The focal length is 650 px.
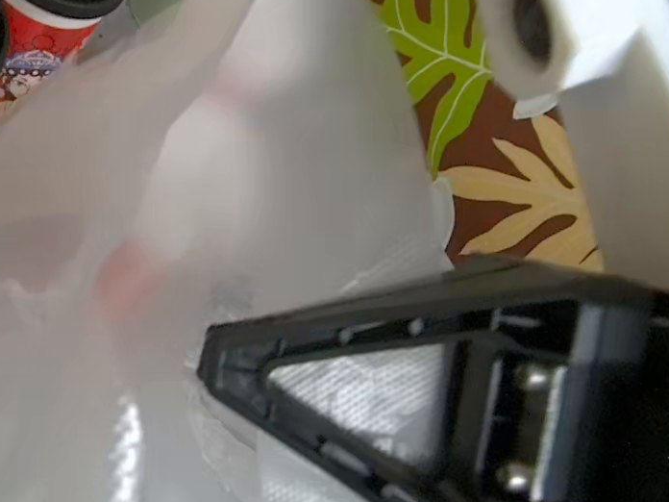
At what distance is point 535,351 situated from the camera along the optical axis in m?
0.16

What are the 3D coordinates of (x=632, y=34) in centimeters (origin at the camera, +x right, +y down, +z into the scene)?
(5.6, -4.2, 16.2)

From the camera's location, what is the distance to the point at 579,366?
15.6cm

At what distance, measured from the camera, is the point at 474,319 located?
16.3 centimetres

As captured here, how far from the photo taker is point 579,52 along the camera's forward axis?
15.9cm

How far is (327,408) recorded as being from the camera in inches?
6.55

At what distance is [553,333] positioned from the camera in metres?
0.16

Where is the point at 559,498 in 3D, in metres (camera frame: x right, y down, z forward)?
(0.043, 0.048, 0.158)

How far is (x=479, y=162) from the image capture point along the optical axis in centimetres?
77.9

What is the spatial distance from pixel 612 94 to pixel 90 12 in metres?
0.25

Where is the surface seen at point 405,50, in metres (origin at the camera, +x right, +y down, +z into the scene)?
(0.067, -0.210, 0.796)

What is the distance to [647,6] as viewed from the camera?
0.16 m

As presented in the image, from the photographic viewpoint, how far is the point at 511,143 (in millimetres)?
754
